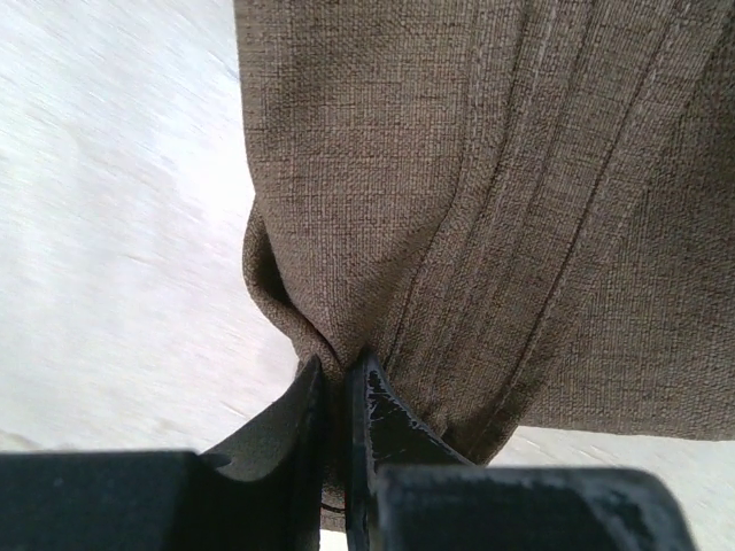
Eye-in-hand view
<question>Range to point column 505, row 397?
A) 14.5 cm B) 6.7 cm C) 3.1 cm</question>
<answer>A</answer>
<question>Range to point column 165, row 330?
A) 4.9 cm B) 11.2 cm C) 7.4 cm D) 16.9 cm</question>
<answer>D</answer>
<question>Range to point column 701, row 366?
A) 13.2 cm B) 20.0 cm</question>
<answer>A</answer>
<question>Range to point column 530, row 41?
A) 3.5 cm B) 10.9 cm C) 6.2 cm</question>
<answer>B</answer>
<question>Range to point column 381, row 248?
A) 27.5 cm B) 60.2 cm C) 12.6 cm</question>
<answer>C</answer>
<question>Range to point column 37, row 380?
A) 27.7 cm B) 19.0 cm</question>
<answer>B</answer>
